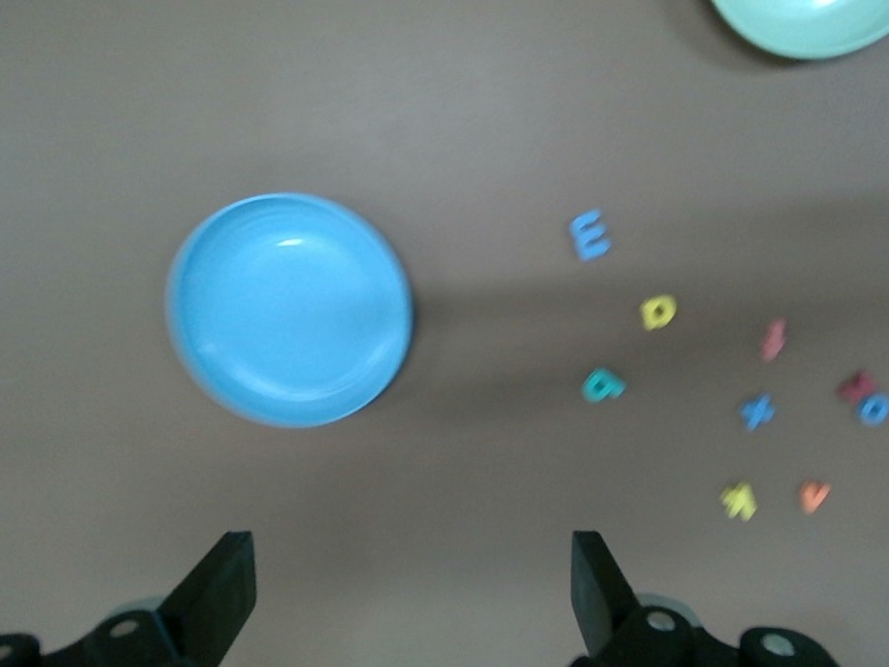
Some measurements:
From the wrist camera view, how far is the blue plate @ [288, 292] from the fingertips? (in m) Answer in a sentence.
The distance from the fingertips to the blue plate @ [288, 292] is 0.341 m.
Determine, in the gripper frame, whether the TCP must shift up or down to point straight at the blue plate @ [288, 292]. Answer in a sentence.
In gripper coordinates, the vertical direction toward the blue plate @ [288, 292] is up.
